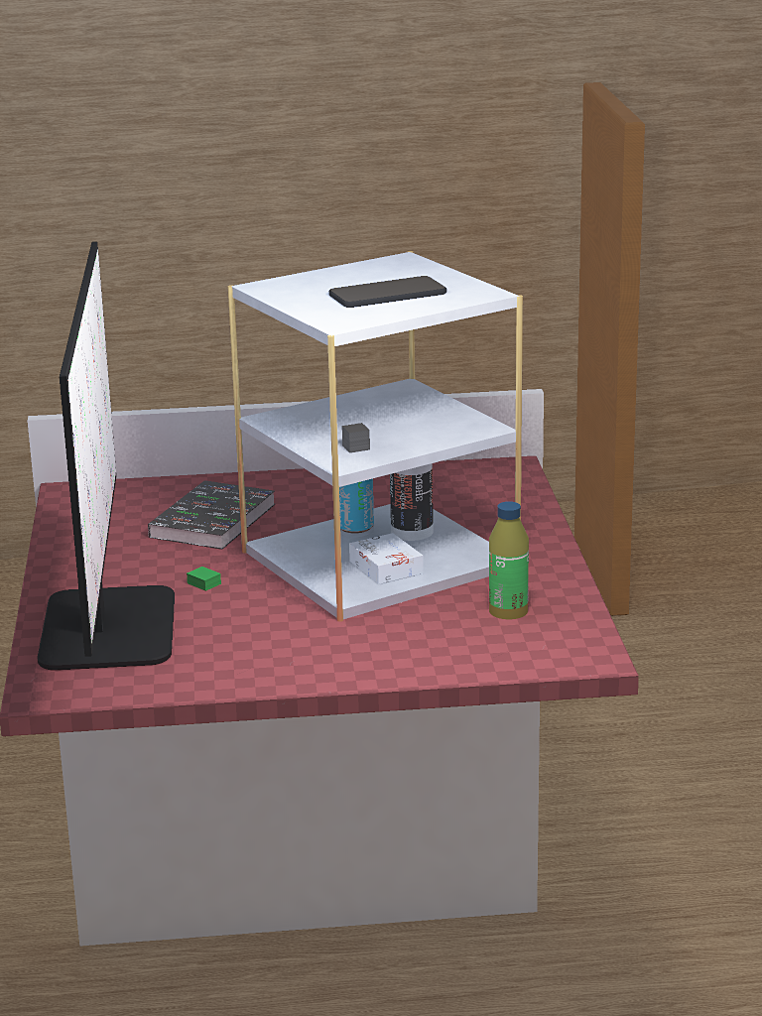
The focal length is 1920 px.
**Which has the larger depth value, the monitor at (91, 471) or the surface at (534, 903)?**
surface at (534, 903)

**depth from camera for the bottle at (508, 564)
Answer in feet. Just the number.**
8.2

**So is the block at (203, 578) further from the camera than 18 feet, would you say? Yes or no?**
No

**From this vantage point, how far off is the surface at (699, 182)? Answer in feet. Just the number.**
15.9

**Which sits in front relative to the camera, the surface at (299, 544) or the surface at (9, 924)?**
surface at (299, 544)

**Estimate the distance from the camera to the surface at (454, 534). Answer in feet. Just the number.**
9.0

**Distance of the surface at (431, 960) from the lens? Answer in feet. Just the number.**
10.8

